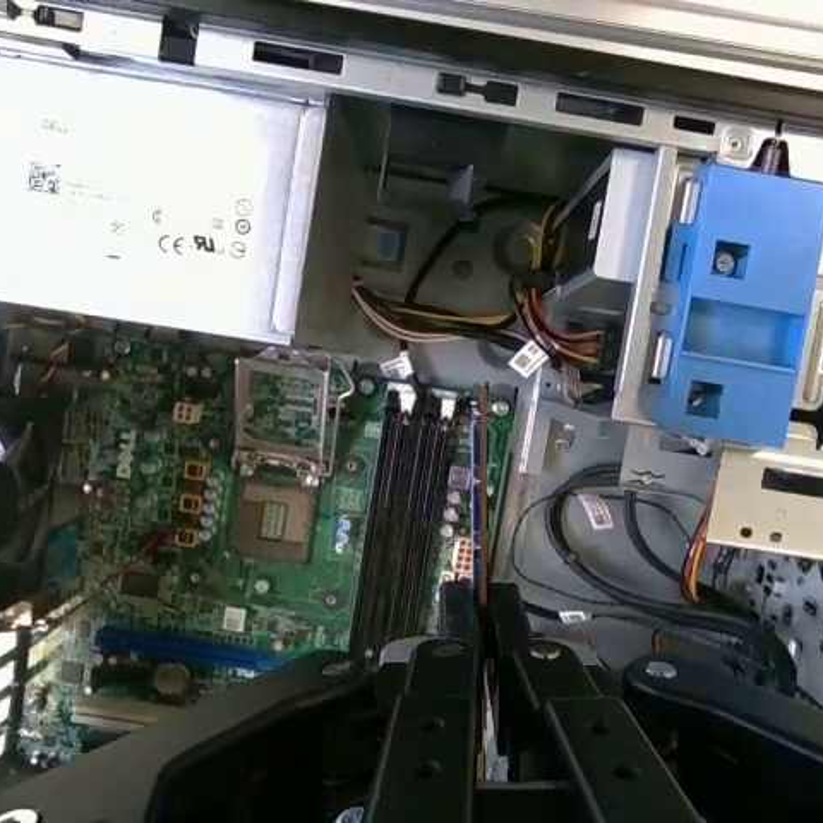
The blue bracket at pixel (741, 292) has a width of two inches.
The longest visible dimension of the blue bracket at pixel (741, 292) is three inches.
